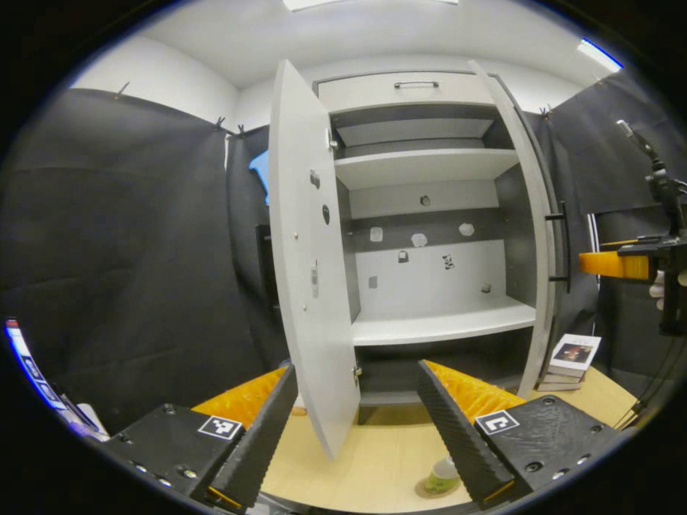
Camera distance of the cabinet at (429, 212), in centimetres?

68.7 cm

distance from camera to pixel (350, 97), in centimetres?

45.1 cm

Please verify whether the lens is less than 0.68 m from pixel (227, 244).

no

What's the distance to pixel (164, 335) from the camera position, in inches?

24.7 in

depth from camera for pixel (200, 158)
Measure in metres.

0.817 m

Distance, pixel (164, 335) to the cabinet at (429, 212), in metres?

1.010 m

